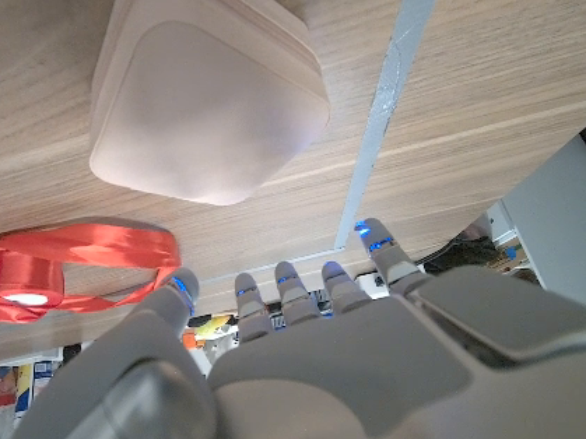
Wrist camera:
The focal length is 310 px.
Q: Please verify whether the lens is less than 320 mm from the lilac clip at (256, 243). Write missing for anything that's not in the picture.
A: missing
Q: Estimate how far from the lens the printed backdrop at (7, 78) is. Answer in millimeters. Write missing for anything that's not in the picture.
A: missing
